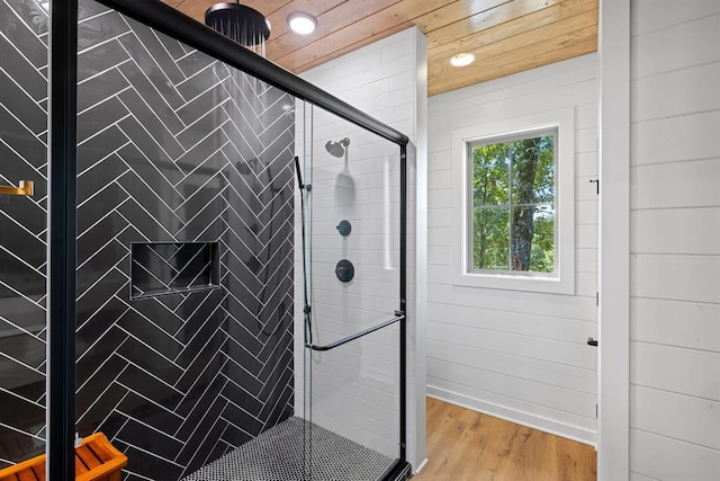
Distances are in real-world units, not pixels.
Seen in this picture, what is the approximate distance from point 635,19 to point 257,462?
2.68 m

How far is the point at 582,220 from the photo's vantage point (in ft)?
7.32

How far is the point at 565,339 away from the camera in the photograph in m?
2.31

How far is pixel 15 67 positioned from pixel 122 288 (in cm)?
95

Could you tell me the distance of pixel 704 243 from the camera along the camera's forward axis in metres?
1.10

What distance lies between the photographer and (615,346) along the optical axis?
1239 millimetres

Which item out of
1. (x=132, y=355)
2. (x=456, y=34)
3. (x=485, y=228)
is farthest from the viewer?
(x=485, y=228)

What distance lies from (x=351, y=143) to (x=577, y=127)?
1536 mm

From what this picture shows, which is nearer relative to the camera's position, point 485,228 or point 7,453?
point 7,453

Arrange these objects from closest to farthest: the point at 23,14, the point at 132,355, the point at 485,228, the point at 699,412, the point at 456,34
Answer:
the point at 699,412, the point at 23,14, the point at 132,355, the point at 456,34, the point at 485,228

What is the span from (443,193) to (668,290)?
1.76 m

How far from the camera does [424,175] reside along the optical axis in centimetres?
208

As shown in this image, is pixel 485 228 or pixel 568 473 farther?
pixel 485 228

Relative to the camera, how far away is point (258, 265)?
218 cm

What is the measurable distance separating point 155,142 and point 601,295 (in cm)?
206

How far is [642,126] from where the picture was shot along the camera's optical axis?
1.20 m

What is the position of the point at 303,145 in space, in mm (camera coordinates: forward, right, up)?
(1816, -297, 494)

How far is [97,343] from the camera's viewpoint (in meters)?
1.55

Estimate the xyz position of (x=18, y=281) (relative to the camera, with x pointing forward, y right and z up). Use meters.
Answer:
(1.32, -1.30, -0.15)

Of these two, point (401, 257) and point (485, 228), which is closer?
point (401, 257)

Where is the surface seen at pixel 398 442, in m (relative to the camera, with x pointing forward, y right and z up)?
(1.95, 0.22, -1.13)

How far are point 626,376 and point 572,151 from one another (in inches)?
60.5

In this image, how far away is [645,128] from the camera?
3.93 ft
